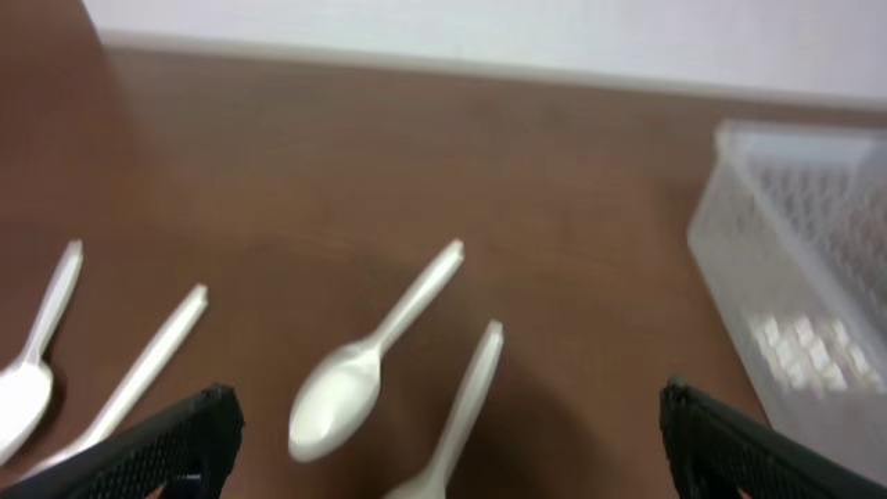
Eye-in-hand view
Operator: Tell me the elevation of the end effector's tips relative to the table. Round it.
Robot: 14 cm.
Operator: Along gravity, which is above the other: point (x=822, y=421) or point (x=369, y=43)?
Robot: Point (x=822, y=421).
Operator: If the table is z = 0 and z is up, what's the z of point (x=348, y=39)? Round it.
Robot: 2 cm.
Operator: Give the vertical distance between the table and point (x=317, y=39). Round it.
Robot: 2 cm.
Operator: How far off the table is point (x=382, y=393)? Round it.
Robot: 0 cm.
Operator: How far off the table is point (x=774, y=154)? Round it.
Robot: 8 cm.
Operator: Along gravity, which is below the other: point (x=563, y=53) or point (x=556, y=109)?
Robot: Point (x=556, y=109).
